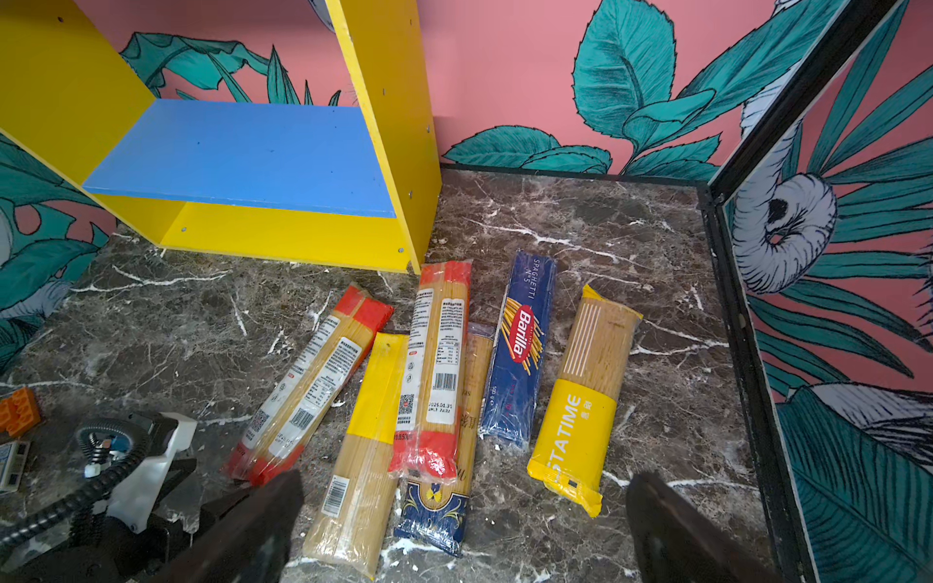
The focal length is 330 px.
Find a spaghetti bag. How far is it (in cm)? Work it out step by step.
Pixel: (571, 446)
Opposite edges: (562, 495), (604, 298)
Apparent size = √((604 - 562)² + (495 - 298)²) = 201 px
Actual size ≈ 25.6 cm
Depth = focal length × actual size / apparent size = 330 × 25.6 / 201 = 42.0 cm
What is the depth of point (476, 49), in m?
0.52
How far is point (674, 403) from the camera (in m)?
0.44
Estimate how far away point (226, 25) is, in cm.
55.0
